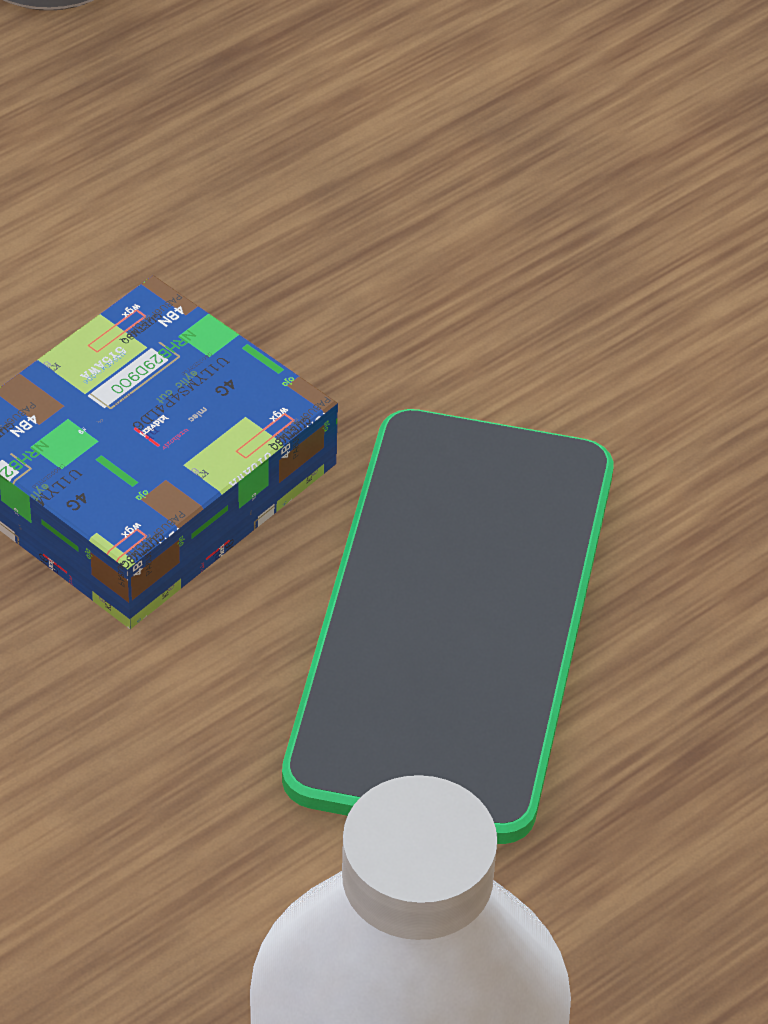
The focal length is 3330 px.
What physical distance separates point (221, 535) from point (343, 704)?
0.07m

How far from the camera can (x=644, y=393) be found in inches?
38.50

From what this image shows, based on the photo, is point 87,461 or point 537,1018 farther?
point 87,461

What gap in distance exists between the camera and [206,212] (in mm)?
1022

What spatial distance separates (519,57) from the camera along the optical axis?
42.21 inches

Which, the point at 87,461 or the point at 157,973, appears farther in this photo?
the point at 87,461

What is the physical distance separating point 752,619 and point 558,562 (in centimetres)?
5.6

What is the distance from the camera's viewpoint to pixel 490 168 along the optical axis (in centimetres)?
103.8

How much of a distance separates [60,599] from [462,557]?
11.2 centimetres

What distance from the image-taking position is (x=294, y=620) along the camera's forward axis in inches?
36.19

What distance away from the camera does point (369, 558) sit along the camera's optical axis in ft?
3.03

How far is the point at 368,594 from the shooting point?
91.5 cm

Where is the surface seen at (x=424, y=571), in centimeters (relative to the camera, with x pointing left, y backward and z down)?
(-1.1, -92.1, 1.6)

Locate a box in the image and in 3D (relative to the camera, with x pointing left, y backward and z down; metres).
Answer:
(153, 449), at (0.064, -0.922, -0.017)

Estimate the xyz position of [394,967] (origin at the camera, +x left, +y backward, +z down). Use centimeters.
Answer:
(-0.2, -65.6, 9.0)

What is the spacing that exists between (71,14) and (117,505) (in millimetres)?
236

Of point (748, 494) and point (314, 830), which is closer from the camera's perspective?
point (314, 830)

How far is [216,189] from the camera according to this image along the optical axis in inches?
40.50
